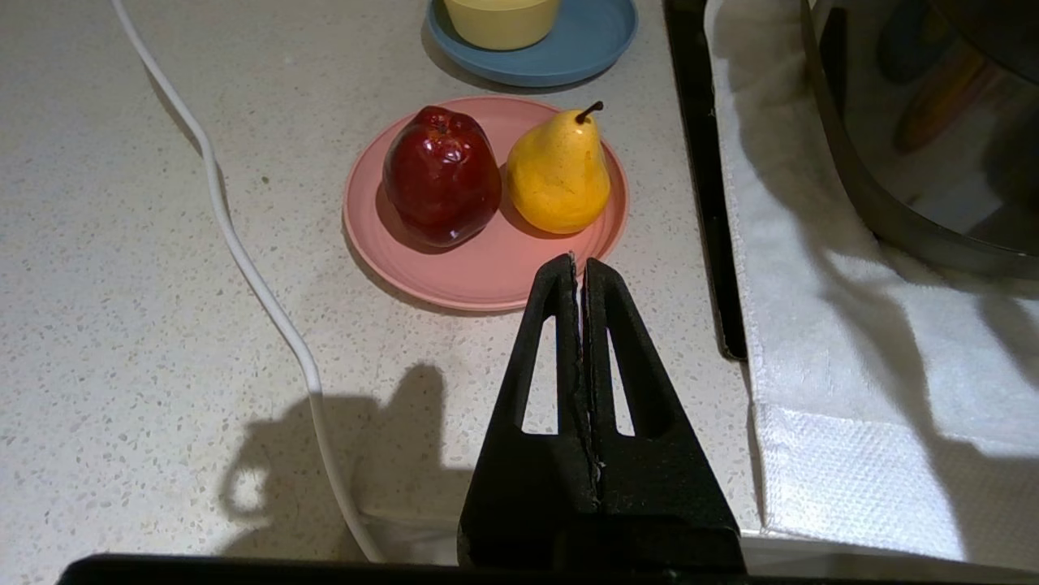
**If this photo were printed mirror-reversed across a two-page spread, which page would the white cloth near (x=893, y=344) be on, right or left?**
left

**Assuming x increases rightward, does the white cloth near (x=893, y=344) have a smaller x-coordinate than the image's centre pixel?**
no

